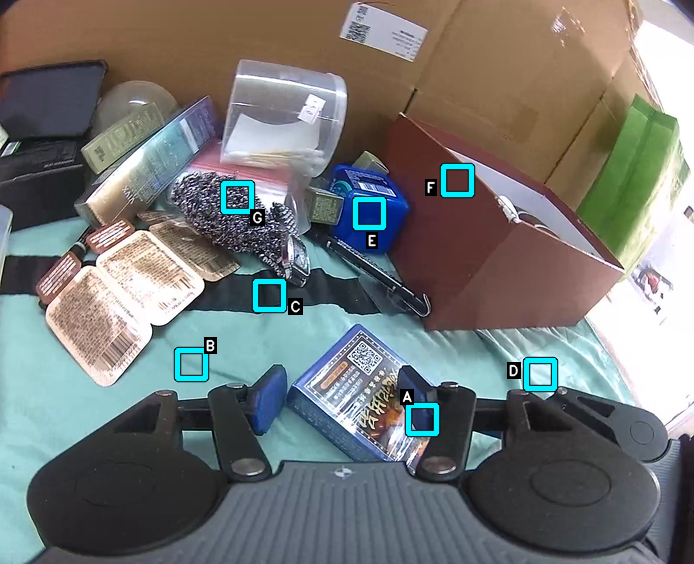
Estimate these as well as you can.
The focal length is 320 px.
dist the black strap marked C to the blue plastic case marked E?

around 10 centimeters

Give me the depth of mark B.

around 15 centimeters

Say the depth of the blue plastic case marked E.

around 24 centimeters

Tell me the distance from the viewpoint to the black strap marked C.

around 19 centimeters

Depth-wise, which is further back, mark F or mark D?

mark D

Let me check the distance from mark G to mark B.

around 11 centimeters

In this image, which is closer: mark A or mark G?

mark A

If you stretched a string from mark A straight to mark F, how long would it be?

around 17 centimeters

